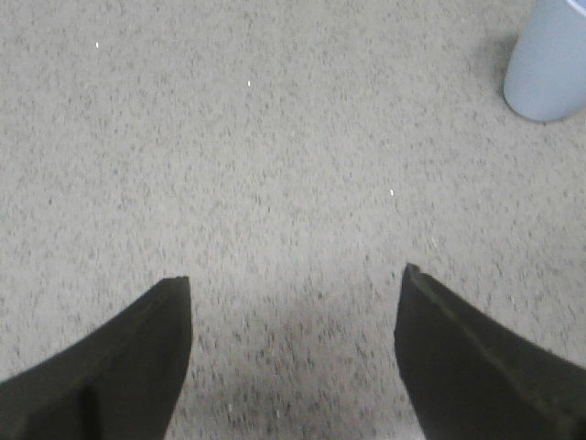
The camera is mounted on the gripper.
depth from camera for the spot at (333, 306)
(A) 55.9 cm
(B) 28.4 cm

(B)

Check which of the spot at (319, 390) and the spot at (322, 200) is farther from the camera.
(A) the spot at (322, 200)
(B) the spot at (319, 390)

(A)

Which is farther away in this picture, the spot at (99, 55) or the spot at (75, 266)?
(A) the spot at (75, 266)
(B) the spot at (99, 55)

(B)

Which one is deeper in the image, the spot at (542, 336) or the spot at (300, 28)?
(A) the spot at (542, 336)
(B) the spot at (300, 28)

(B)

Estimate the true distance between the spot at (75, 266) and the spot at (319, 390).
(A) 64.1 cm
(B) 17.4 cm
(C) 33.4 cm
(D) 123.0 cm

(B)

